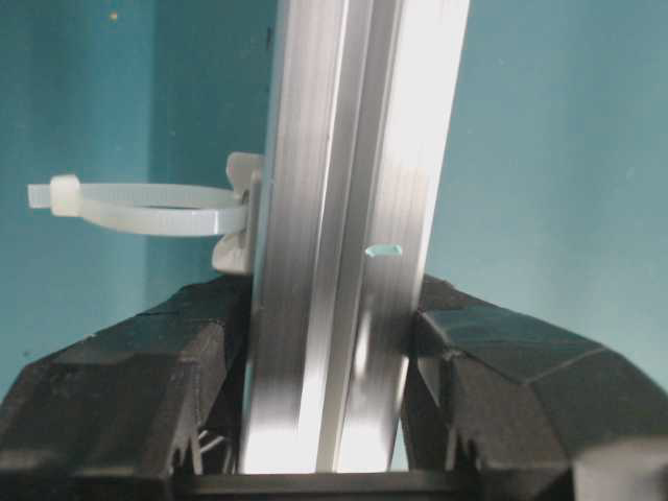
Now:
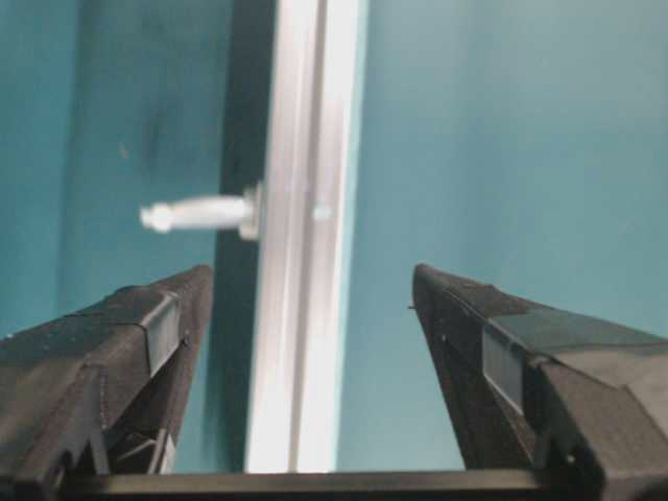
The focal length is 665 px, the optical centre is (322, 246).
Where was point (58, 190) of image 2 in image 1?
[22, 68]
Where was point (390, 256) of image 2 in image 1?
[473, 181]
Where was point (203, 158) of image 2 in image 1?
[221, 29]
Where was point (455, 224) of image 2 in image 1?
[568, 142]
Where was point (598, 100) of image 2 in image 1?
out of view
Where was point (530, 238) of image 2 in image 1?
[667, 166]
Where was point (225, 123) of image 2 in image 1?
out of view
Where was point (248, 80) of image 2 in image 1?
out of view
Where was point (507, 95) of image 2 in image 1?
out of view
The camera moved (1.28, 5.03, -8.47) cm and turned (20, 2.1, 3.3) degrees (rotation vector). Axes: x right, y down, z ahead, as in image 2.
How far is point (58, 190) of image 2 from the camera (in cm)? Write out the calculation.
In image 1: (22, 68)
Lens distortion: small
With the camera's turn undone = (22, 68) rotated by (-20, -2.1, -3.3) degrees = (-3, 321)
Disparity in y = 321 - 190 = 131 px
Pixels from centre = 321 - 246 = 75 px
Depth = (focal length * move down - pixels from centre * move ahead) / disparity = (665 * 5.03 - 75 * (-8.47)) / 131 = (3344.95 - (-635.25)) / 131 = 3980.2 / 131 = 30.4 cm
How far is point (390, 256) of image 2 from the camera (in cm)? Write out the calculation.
In image 1: (473, 181)
Lens distortion: small
With the camera's turn undone = (473, 181) rotated by (-20, -2.1, -3.3) degrees = (454, 408)
Disparity in y = 408 - 256 = 152 px
Pixels from centre = 408 - 246 = 162 px
Depth = (focal length * move down - pixels from centre * move ahead) / disparity = (665 * 5.03 - 162 * (-8.47)) / 152 = (3344.95 - (-1372.14)) / 152 = 4717.09 / 152 = 31.0 cm
